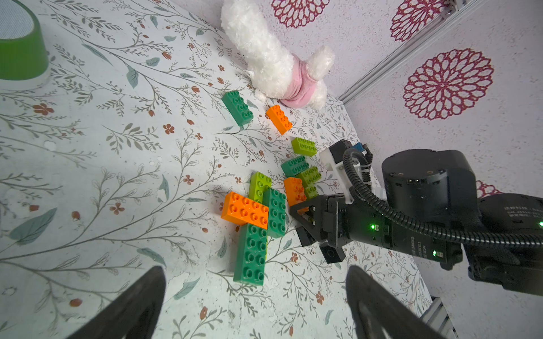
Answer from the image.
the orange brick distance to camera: 26 cm.
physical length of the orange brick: 7 cm.
